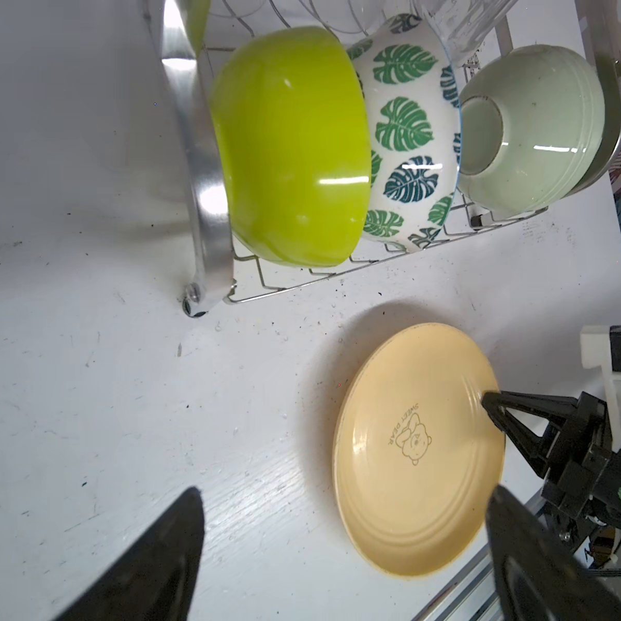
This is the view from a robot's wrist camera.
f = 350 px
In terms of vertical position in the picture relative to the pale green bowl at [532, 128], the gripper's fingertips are further down.
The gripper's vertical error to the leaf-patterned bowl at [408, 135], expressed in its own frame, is 8.0 cm up.
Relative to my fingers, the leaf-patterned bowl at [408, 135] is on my right.
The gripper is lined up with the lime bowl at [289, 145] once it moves 2.0 cm left and 7.8 cm up.
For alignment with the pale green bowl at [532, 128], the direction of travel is right.
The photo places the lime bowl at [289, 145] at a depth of 13.9 cm.
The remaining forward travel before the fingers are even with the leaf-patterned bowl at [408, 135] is 11.8 cm.
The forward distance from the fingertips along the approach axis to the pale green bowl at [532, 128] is 19.4 cm.
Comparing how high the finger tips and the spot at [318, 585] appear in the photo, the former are higher.
